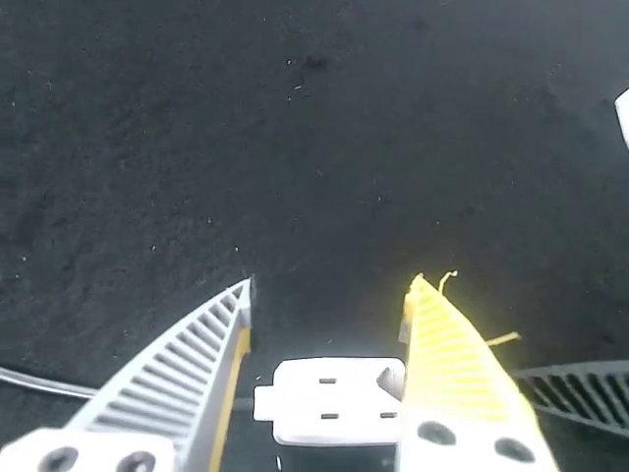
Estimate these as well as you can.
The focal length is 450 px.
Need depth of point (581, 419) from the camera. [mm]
112
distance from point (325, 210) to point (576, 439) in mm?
146
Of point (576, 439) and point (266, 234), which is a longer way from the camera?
point (266, 234)
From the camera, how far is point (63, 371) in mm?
166
